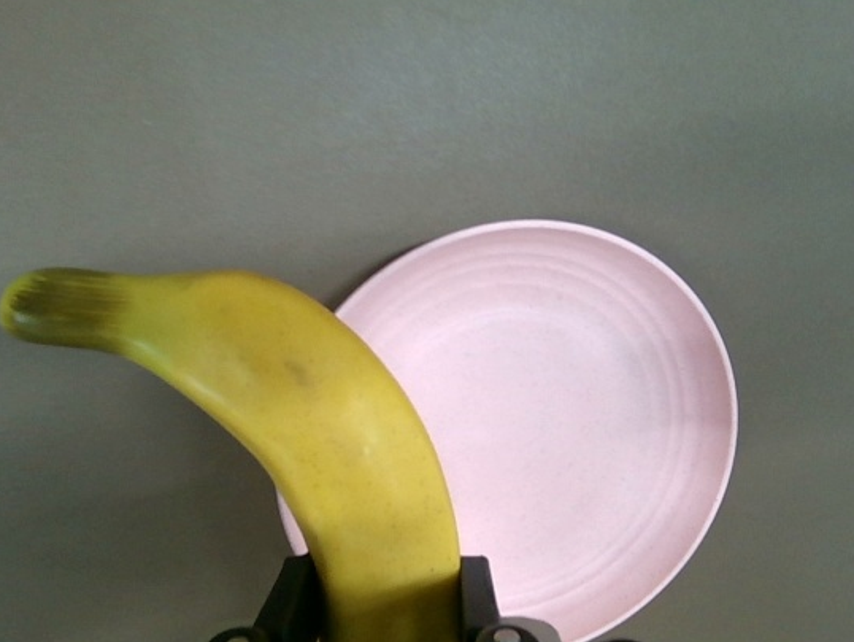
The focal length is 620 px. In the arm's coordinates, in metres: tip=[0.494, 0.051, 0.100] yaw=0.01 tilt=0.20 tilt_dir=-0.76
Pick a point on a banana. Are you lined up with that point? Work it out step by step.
Banana: at (262, 356)
Where the gripper would land: (387, 590)
Gap right in the image ≈ -0.026 m
Gap up in the image ≈ 0.069 m
Image right, in the arm's axes = (cos(yaw), sin(yaw)) = (cos(0.01), sin(0.01)) = (1.000, 0.010)
Image up, in the arm's axes = (-sin(yaw), cos(yaw)) = (-0.010, 1.000)
Move = gap right × image right + gap up × image up = -0.026 × (1.000, 0.010) + 0.069 × (-0.010, 1.000) = (-0.027, 0.069) m
Target = tip + move = (0.494, 0.051) + (-0.027, 0.069) = (0.467, 0.120) m
Length of the move = √((-0.027)² + 0.069²) = 0.074 m
Lined up (within 0.02 m)? 0.074 ≥ 0.02, so no
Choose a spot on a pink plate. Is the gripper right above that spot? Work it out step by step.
Pink plate: at (559, 363)
Where the gripper would land: (387, 590)
Gap right in the image ≈ 0.081 m
Gap up in the image ≈ 0.035 m
Image right, in the arm's axes = (cos(yaw), sin(yaw)) = (cos(0.01), sin(0.01)) = (1.000, 0.010)
Image up, in the arm's axes = (-sin(yaw), cos(yaw)) = (-0.010, 1.000)
Move = gap right × image right + gap up × image up = 0.081 × (1.000, 0.010) + 0.035 × (-0.010, 1.000) = (0.081, 0.036) m
Target = tip + move = (0.494, 0.051) + (0.081, 0.036) = (0.575, 0.087) m
Length of the move = √(0.081² + 0.036²) = 0.089 m
Lined up (within 0.02 m)? 0.089 ≥ 0.02, so no
